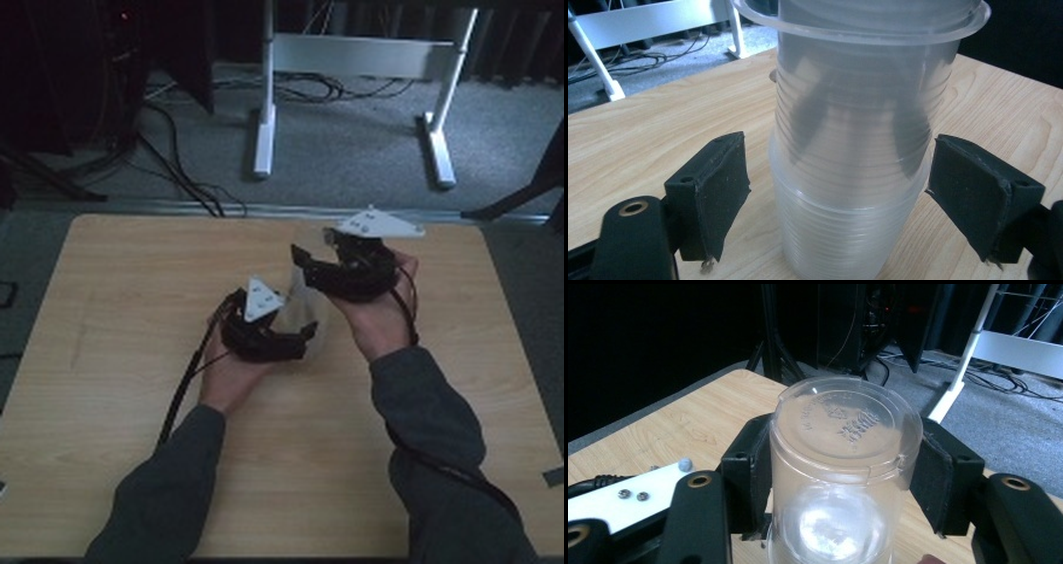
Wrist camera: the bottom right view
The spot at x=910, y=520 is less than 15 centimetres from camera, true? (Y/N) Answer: N.
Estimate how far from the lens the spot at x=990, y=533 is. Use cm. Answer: 6.6 centimetres.
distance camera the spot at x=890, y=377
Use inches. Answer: 69.9 inches.
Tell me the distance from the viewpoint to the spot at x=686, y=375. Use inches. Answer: 50.5 inches.
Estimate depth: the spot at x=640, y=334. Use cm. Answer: 105.1 centimetres.
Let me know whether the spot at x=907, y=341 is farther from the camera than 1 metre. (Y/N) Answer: Y.
